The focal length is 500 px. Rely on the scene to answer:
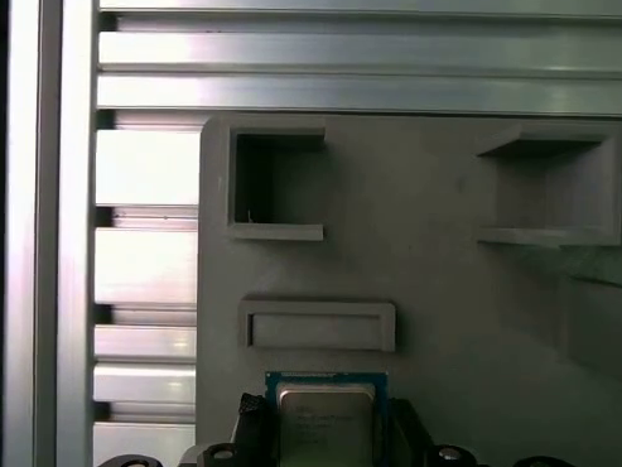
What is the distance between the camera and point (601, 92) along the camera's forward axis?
0.664 feet

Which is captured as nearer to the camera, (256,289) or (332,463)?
(332,463)

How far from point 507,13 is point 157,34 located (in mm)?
143

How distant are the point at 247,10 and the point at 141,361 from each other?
0.150 meters

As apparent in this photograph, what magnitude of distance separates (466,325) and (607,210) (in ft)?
0.218

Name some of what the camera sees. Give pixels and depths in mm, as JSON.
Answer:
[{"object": "grey fixture plate", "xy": [449, 316], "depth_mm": 197}]

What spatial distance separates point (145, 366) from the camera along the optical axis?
0.669 ft

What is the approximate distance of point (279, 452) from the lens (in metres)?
0.147

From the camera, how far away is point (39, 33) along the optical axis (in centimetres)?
19.8

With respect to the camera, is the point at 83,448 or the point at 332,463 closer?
the point at 332,463

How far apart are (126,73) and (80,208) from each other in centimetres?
5.8

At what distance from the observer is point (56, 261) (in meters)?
0.205

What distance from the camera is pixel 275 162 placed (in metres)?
0.195

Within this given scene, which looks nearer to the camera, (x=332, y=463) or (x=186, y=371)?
(x=332, y=463)

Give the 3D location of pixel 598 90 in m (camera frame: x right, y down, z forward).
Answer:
(0.117, -0.058, 0.202)

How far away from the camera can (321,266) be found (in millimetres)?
195

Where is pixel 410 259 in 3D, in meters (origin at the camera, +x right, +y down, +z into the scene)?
(0.039, 0.010, 0.196)

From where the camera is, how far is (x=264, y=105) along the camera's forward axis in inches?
7.93
